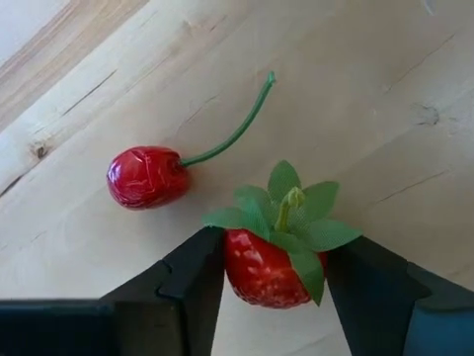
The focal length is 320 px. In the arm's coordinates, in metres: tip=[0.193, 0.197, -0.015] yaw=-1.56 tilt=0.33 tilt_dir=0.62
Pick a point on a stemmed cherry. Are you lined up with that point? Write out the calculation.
Stemmed cherry: at (147, 176)
Spot straight below the gripper: (280, 237)
Gap right in the picture ≈ -0.039 m
Gap up in the picture ≈ 0.022 m
Picture right, in the arm's axes = (cos(yaw), sin(yaw)) = (cos(-1.56), sin(-1.56)) = (0.011, -1.000)
Picture up, in the arm's axes = (-sin(yaw), cos(yaw)) = (1.000, 0.011)
Move = gap right × picture right + gap up × picture up = -0.039 × (0.011, -1.000) + 0.022 × (1.000, 0.011) = (0.022, 0.039) m
Target = tip + move = (0.193, 0.197) + (0.022, 0.039) = (0.215, 0.236) m
Length of the move = √(0.022² + 0.039²) = 0.045 m
Lined up (within 0.02 m)? 0.045 ≥ 0.02, so no
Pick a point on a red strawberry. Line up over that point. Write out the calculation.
Red strawberry: at (274, 259)
Spot straight below the gripper: (280, 237)
Gap right in the picture ≈ 0.001 m
Gap up in the picture ≈ 0.000 m
Picture right, in the arm's axes = (cos(yaw), sin(yaw)) = (cos(-1.56), sin(-1.56)) = (0.011, -1.000)
Picture up, in the arm's axes = (-sin(yaw), cos(yaw)) = (1.000, 0.011)
Move = gap right × picture right + gap up × picture up = 0.001 × (0.011, -1.000) + 0.000 × (1.000, 0.011) = (0.000, -0.001) m
Target = tip + move = (0.193, 0.197) + (0.000, -0.001) = (0.193, 0.196) m
Length of the move = √(0.000² + (-0.001)²) = 0.001 m
Lined up to begin with (within 0.02 m)? 0.001 < 0.02, so yes
